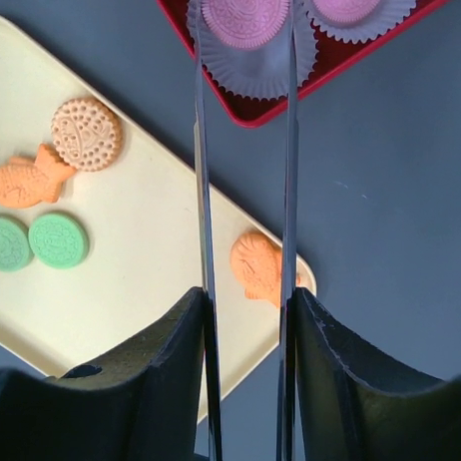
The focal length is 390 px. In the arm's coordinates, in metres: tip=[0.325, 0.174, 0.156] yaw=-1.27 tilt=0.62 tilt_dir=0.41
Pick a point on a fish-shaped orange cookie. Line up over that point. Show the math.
Fish-shaped orange cookie: at (22, 184)
Spot straight below the gripper: (268, 221)
Gap right in the image ≈ -0.171 m
Gap up in the image ≈ 0.027 m
Image right, in the arm's axes = (cos(yaw), sin(yaw)) = (cos(-1.27), sin(-1.27)) = (0.296, -0.955)
Image up, in the arm's axes = (-sin(yaw), cos(yaw)) = (0.955, 0.296)
Move = gap right × image right + gap up × image up = -0.171 × (0.296, -0.955) + 0.027 × (0.955, 0.296) = (-0.025, 0.171) m
New position = tip + move = (0.325, 0.174) + (-0.025, 0.171) = (0.300, 0.345) m
Distance to move = √((-0.025)² + 0.171²) = 0.173 m
Already lined up (within 0.02 m)? 0.173 ≥ 0.02, so no
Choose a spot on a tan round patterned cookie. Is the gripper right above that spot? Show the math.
Tan round patterned cookie: at (86, 130)
Spot straight below the gripper: (268, 221)
Gap right in the image ≈ -0.122 m
Gap up in the image ≈ 0.063 m
Image right, in the arm's axes = (cos(yaw), sin(yaw)) = (cos(-1.27), sin(-1.27)) = (0.296, -0.955)
Image up, in the arm's axes = (-sin(yaw), cos(yaw)) = (0.955, 0.296)
Move = gap right × image right + gap up × image up = -0.122 × (0.296, -0.955) + 0.063 × (0.955, 0.296) = (0.024, 0.135) m
New position = tip + move = (0.325, 0.174) + (0.024, 0.135) = (0.349, 0.309) m
Distance to move = √(0.024² + 0.135²) = 0.137 m
Lined up (within 0.02 m)? 0.137 ≥ 0.02, so no
